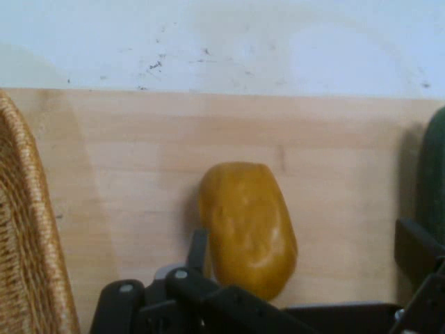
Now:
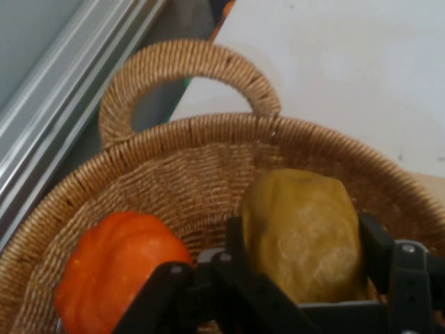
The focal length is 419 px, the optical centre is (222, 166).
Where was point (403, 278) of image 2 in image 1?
on the gripper
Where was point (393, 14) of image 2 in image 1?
out of view
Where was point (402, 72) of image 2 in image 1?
[77, 14]
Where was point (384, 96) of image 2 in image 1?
[58, 35]
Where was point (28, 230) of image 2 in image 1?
out of view
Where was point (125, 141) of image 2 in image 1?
out of view
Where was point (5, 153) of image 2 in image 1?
out of view
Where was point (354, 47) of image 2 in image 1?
out of view
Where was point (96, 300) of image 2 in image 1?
out of view
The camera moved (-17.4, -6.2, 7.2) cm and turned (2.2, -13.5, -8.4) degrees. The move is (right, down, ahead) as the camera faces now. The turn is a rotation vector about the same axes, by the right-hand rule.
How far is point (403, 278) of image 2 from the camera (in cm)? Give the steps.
Match in image 1: it moves with the camera, so can't triangulate
Depth by eye ≈ 11.3 cm
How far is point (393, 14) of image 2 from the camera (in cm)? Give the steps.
Match in image 1: out of view, so can't triangulate
Depth by eye ≈ 40.1 cm
